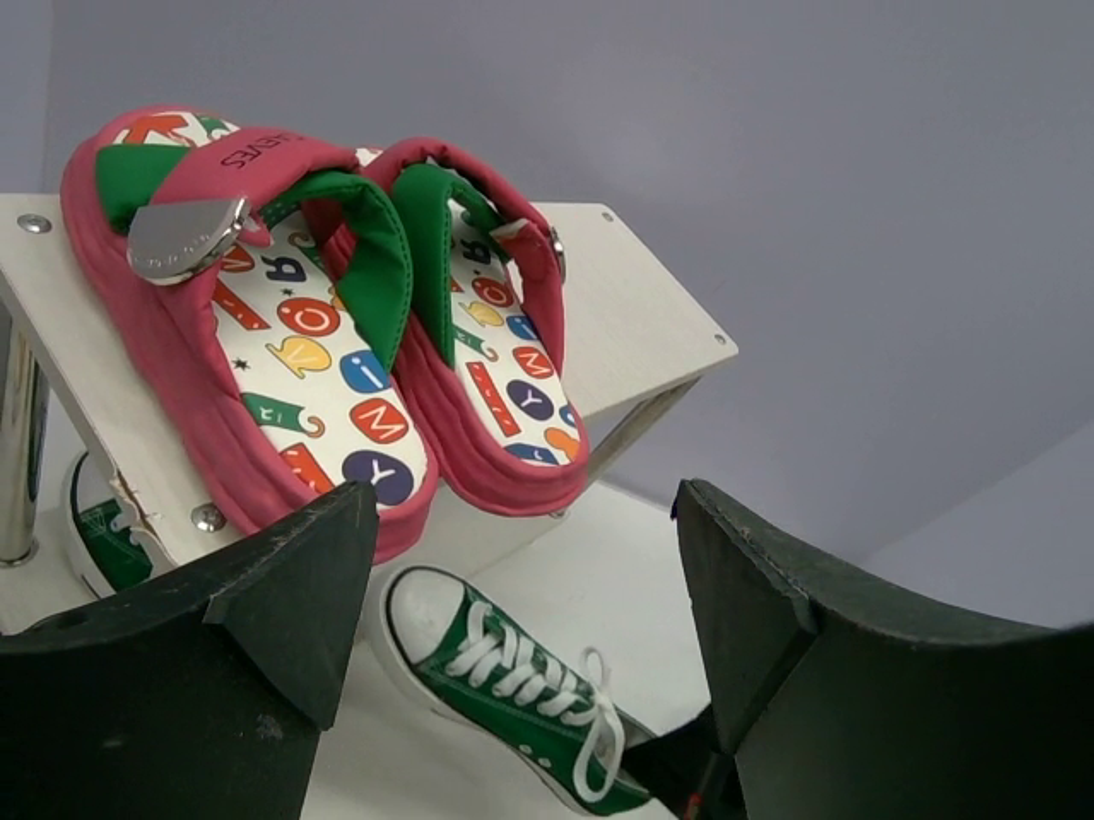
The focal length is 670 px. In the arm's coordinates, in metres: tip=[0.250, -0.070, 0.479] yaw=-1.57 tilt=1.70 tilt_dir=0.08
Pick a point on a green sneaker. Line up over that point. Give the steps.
Green sneaker: pixel (450, 648)
Spot straight below the gripper: (392, 645)
Gap right in the picture ~ 0.094 m
Gap up in the picture ~ 0.114 m
Picture right, in the arm's axes = (cos(yaw), sin(yaw)) = (cos(-1.57), sin(-1.57)) = (0.001, -1.000)
Picture up, in the arm's axes = (-sin(yaw), cos(yaw)) = (1.000, 0.001)
Move = gap right * picture right + gap up * picture up = 0.094 * (0.001, -1.000) + 0.114 * (1.000, 0.001) = (0.114, -0.094) m
New position = tip + move = (0.250, -0.070) + (0.114, -0.094) = (0.364, -0.164) m
Length of the move = sqrt(0.114**2 + (-0.094)**2) = 0.148 m
Already lined up (within 0.02 m)? 0.148 >= 0.02, so no
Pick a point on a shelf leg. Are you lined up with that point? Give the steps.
Shelf leg: pixel (24, 392)
Spot straight below the gripper: (392, 645)
Gap right in the picture ~ -0.169 m
Gap up in the picture ~ 0.156 m
Picture right, in the arm's axes = (cos(yaw), sin(yaw)) = (cos(-1.57), sin(-1.57)) = (0.001, -1.000)
Picture up, in the arm's axes = (-sin(yaw), cos(yaw)) = (1.000, 0.001)
Move = gap right * picture right + gap up * picture up = -0.169 * (0.001, -1.000) + 0.156 * (1.000, 0.001) = (0.156, 0.169) m
New position = tip + move = (0.250, -0.070) + (0.156, 0.169) = (0.406, 0.099) m
Length of the move = sqrt(0.156**2 + 0.169**2) = 0.230 m
Lined up (within 0.02 m)? 0.230 >= 0.02, so no
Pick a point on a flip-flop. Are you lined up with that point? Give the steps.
Flip-flop: pixel (264, 357)
Spot straight below the gripper: (392, 645)
Gap right in the picture ~ -0.067 m
Gap up in the picture ~ 0.099 m
Picture right, in the arm's axes = (cos(yaw), sin(yaw)) = (cos(-1.57), sin(-1.57)) = (0.001, -1.000)
Picture up, in the arm's axes = (-sin(yaw), cos(yaw)) = (1.000, 0.001)
Move = gap right * picture right + gap up * picture up = -0.067 * (0.001, -1.000) + 0.099 * (1.000, 0.001) = (0.099, 0.067) m
New position = tip + move = (0.250, -0.070) + (0.099, 0.067) = (0.349, -0.003) m
Length of the move = sqrt(0.099**2 + 0.067**2) = 0.120 m
Lined up (within 0.02 m)? 0.120 >= 0.02, so no
